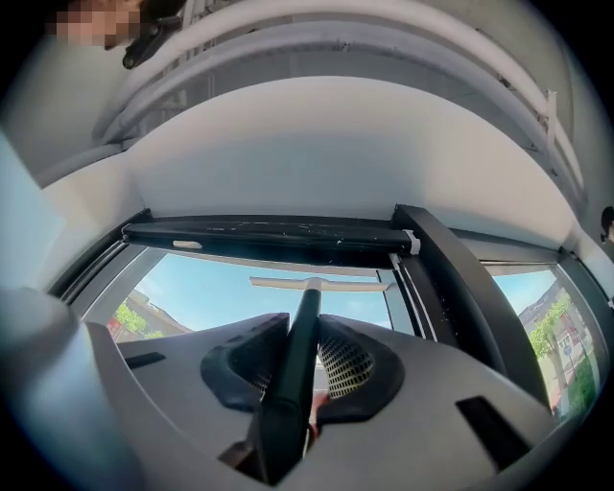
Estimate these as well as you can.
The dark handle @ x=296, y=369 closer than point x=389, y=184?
yes
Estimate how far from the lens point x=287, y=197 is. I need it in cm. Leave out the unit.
33.9
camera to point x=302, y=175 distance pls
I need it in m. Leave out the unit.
0.303
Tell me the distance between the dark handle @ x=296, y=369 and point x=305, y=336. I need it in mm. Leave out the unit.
27
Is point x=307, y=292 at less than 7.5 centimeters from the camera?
no
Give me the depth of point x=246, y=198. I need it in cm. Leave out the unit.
35.5
